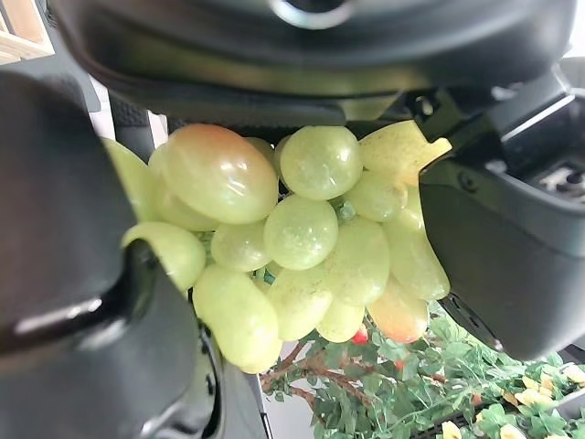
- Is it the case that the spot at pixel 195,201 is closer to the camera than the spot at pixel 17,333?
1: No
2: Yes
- 1
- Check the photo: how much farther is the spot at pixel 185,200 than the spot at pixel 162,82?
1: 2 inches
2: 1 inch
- 2
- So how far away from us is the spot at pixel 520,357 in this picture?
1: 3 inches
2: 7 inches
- 1
